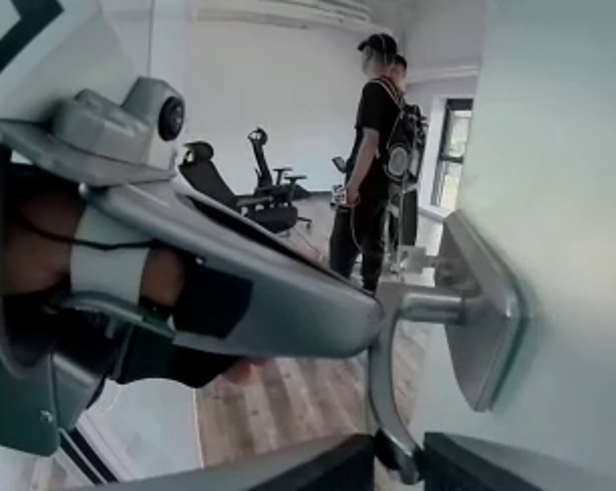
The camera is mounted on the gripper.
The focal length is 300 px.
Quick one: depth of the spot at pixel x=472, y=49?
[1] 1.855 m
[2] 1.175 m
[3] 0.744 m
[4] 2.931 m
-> 4
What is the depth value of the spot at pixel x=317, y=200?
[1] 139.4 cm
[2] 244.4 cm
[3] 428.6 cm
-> 3
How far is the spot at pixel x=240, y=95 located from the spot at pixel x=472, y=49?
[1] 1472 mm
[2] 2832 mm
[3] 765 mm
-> 2
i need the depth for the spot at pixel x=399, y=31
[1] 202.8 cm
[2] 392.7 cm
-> 2
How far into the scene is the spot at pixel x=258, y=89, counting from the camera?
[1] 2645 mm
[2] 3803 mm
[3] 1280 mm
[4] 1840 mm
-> 2
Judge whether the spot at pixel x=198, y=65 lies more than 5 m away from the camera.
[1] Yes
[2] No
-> 2
